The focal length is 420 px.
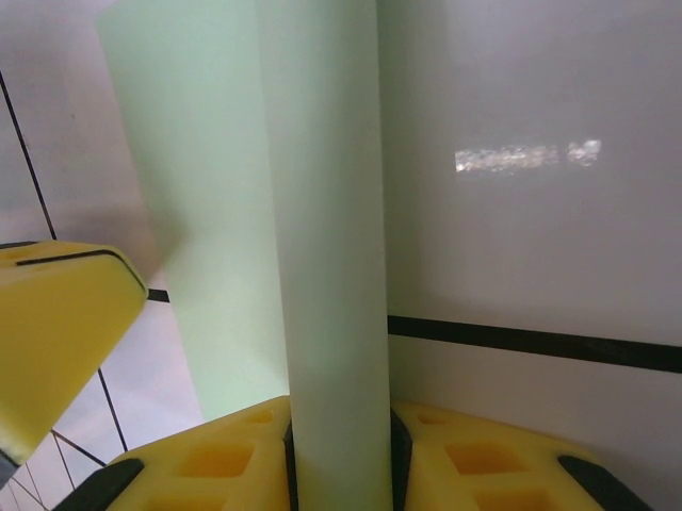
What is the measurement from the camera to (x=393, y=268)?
74 mm

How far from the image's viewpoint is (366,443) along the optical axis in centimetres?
6.8

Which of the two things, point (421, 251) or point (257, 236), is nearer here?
point (421, 251)

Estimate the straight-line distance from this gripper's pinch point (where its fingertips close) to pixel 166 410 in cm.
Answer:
8.4

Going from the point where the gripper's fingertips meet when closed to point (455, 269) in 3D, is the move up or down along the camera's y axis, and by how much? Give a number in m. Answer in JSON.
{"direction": "up", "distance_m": 0.033}

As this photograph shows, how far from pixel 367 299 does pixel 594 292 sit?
0.103 feet

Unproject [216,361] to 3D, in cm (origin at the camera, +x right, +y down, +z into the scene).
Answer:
(-3.4, 2.8, 11.6)

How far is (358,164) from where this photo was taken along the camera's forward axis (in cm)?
6.0

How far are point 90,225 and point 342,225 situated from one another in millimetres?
110

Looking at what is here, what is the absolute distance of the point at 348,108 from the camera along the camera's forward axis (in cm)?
5.8

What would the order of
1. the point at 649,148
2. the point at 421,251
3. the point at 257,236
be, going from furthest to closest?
the point at 257,236 → the point at 421,251 → the point at 649,148

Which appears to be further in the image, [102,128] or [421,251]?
[102,128]

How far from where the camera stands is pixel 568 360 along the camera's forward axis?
61mm

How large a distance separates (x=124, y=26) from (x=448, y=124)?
0.264ft

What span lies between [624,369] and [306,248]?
47mm

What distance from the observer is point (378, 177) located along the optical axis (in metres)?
0.063

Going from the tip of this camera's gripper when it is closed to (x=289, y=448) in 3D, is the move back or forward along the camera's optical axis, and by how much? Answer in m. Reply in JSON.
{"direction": "back", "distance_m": 0.018}

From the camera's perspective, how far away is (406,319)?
0.248ft

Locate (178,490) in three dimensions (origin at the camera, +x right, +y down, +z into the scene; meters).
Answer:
(-0.022, 0.032, 0.058)

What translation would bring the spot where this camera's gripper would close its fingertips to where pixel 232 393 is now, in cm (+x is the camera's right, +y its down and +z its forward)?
(-3.2, 0.3, 2.4)

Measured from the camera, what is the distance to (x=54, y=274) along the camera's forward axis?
0.084 meters

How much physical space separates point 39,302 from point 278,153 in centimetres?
5.8

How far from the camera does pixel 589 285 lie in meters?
0.057

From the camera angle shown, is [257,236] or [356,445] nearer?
[356,445]

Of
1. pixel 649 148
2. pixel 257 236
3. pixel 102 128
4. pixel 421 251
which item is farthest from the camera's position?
pixel 102 128

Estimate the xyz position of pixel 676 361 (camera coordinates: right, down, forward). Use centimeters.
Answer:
(4.3, 1.3, 5.4)
